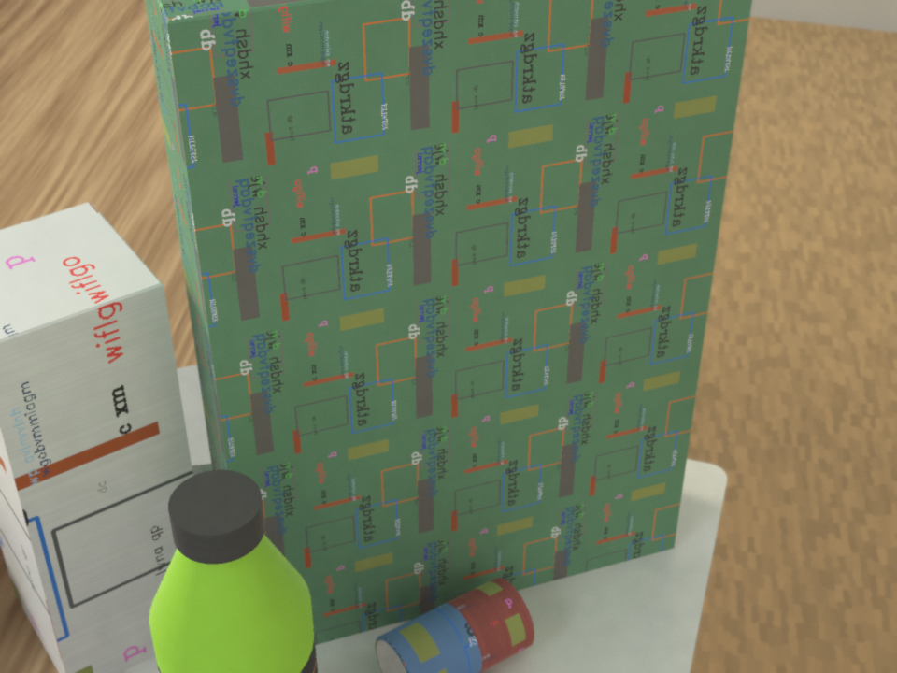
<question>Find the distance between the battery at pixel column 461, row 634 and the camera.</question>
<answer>57.4 cm</answer>
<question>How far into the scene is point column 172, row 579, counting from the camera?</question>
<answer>45.2 cm</answer>
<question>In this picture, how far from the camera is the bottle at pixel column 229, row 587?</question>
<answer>44.3 cm</answer>
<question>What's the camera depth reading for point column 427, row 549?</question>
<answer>59.5 cm</answer>
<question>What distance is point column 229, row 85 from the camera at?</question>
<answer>43.6 cm</answer>
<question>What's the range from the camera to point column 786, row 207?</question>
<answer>244.3 cm</answer>
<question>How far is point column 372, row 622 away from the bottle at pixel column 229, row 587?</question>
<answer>17.8 cm</answer>
